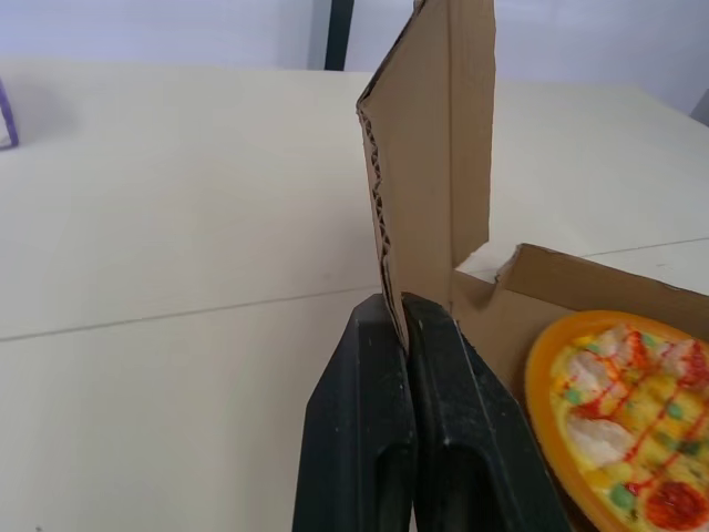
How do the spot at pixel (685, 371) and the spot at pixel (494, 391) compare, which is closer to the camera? The closer one is the spot at pixel (494, 391).
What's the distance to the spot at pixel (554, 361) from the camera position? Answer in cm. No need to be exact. About 26 cm.
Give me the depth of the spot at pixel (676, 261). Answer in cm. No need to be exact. The camera is 39 cm from the spot at pixel (676, 261).
